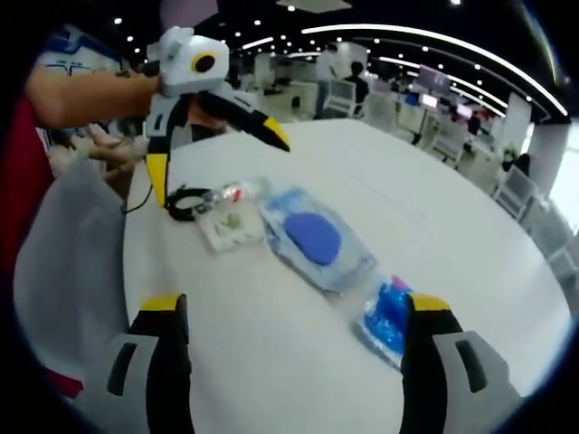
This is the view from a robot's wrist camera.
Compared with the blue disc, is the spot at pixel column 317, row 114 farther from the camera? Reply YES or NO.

YES

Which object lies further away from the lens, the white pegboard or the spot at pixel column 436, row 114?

Not found

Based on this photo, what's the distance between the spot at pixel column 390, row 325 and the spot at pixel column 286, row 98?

5.492 metres

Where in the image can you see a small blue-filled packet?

column 387, row 323

